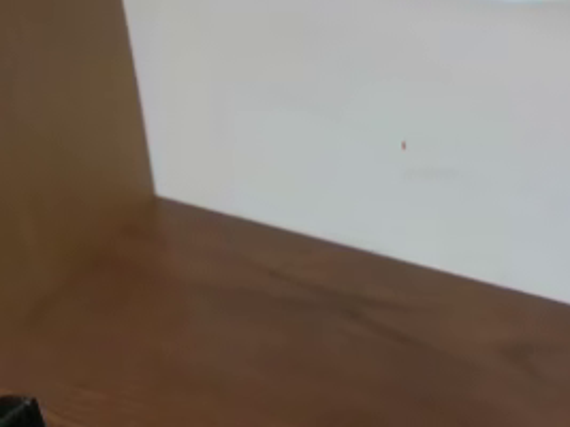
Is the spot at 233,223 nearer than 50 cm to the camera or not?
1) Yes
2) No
2)
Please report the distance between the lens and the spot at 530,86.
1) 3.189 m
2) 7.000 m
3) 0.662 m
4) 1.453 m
3)
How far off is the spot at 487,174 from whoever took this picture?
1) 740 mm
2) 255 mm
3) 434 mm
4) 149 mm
1)
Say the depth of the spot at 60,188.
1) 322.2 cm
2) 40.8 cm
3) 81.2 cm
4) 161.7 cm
3)
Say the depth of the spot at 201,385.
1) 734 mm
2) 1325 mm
1)
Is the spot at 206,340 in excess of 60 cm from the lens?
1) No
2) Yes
2)
